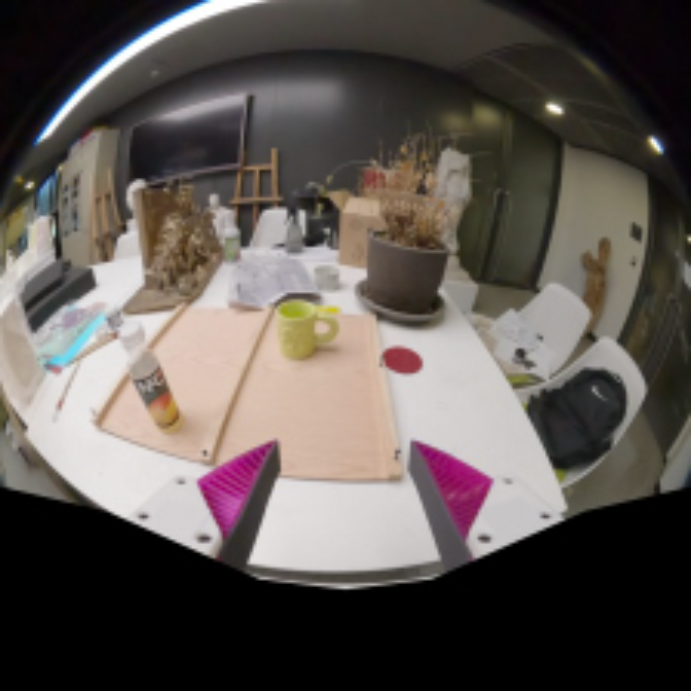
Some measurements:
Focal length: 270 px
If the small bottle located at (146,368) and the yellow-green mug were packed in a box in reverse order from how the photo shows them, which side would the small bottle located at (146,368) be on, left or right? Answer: Right.
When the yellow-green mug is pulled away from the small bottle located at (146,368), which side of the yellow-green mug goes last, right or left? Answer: Left.
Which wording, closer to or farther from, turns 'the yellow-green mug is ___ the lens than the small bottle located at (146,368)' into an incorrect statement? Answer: Closer to.
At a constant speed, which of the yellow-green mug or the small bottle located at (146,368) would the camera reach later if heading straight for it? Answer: The yellow-green mug.
